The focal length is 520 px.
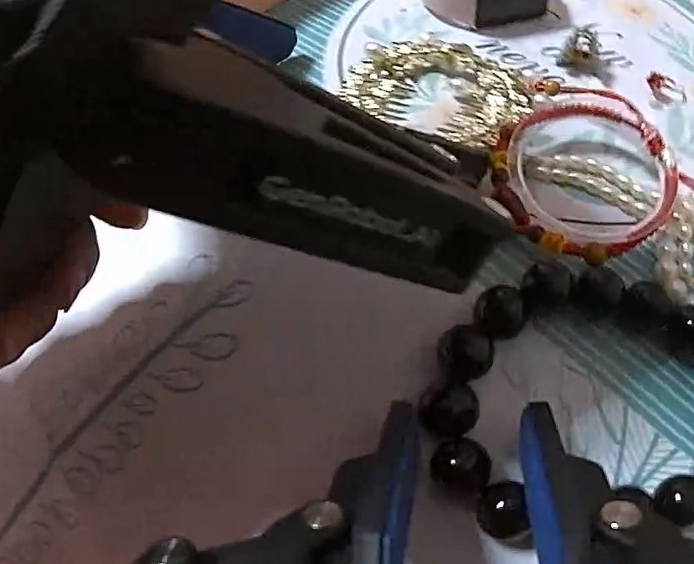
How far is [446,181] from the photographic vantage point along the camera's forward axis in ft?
0.337

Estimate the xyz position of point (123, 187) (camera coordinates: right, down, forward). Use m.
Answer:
(-0.036, -0.014, 0.074)

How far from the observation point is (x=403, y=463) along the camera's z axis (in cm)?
9.9

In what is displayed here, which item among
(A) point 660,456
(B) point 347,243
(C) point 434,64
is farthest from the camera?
(C) point 434,64

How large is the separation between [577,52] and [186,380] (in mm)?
201

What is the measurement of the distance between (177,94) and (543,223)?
0.122 meters

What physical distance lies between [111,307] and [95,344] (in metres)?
0.014

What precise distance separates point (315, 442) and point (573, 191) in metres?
0.118

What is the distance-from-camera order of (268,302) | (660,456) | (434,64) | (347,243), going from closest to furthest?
1. (347,243)
2. (660,456)
3. (268,302)
4. (434,64)

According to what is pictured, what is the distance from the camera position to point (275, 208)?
0.085 m

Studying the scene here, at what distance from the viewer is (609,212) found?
156 millimetres

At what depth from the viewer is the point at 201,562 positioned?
0.078 m

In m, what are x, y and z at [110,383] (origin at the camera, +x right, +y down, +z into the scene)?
(-0.078, 0.032, 0.153)

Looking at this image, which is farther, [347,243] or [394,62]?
[394,62]

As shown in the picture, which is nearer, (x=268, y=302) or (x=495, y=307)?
(x=495, y=307)

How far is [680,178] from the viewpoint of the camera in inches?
6.06

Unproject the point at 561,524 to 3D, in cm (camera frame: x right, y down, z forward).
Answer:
(3.5, 4.2, 7.5)

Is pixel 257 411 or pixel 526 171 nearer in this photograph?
pixel 257 411

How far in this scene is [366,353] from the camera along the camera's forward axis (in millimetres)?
146

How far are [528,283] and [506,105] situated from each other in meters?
0.084

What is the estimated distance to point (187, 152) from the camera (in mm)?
74

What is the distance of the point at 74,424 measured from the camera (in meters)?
0.148

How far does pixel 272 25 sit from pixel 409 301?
0.127 meters
